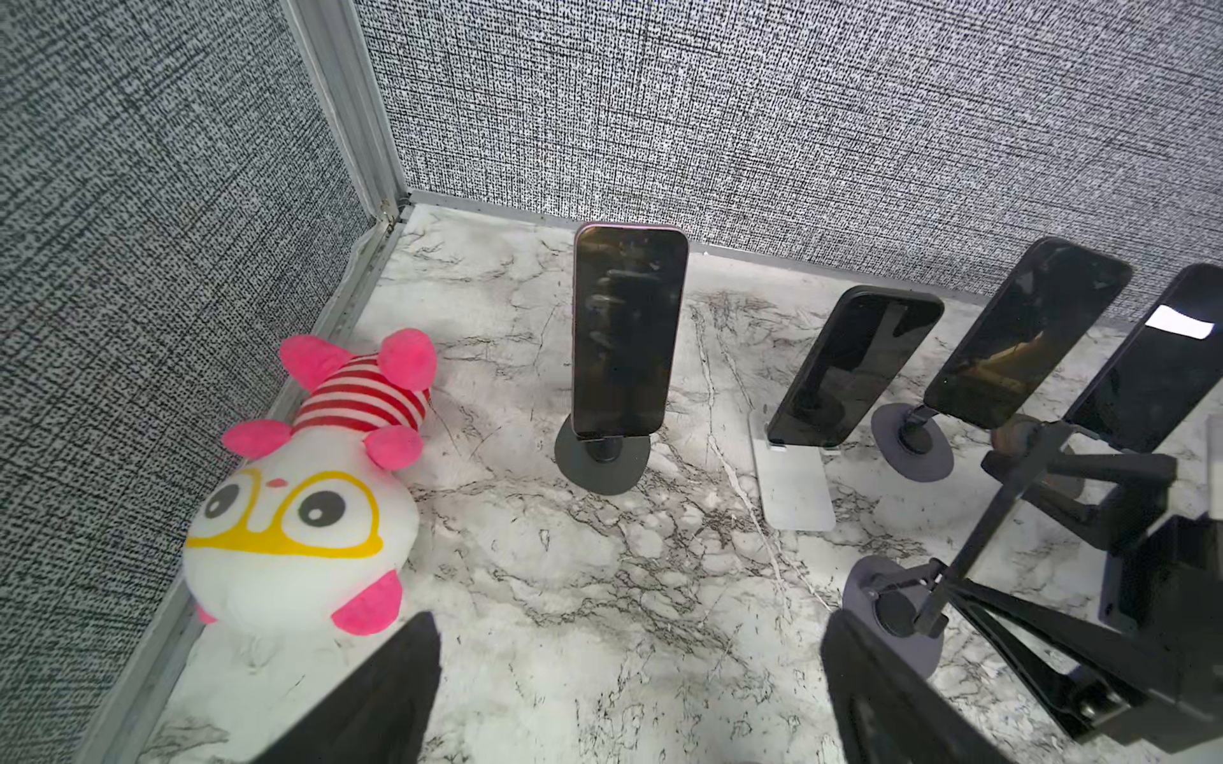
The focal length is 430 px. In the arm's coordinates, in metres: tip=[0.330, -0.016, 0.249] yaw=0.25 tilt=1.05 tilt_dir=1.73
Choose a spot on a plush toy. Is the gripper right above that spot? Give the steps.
Plush toy: at (311, 489)
Where the gripper would land: (572, 674)
Gap right in the picture ≈ -0.162 m
Gap up in the picture ≈ 0.086 m
Picture right, in the arm's axes = (cos(yaw), sin(yaw)) = (cos(0.25), sin(0.25)) = (0.969, 0.247)
Picture up, in the arm's axes = (-sin(yaw), cos(yaw)) = (-0.247, 0.969)
Move = gap right × picture right + gap up × picture up = -0.162 × (0.969, 0.247) + 0.086 × (-0.247, 0.969) = (-0.178, 0.043) m
New position = tip + move = (0.330, -0.016) + (-0.178, 0.043) = (0.152, 0.027) m
Length of the move = √((-0.178)² + 0.043²) = 0.183 m
Lined up (within 0.02 m)? 0.183 ≥ 0.02, so no
